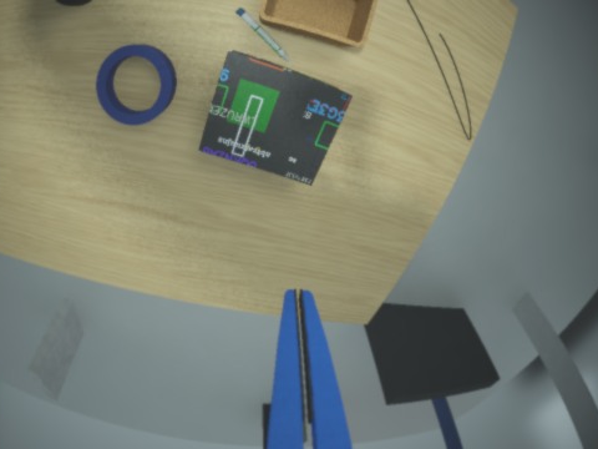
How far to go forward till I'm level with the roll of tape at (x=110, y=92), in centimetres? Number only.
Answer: 29.8
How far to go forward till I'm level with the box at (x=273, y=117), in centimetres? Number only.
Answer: 24.6
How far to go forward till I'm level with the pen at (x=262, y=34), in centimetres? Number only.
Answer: 30.9
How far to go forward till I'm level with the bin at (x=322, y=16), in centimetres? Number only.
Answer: 31.8
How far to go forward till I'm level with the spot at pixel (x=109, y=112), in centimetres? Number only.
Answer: 28.8
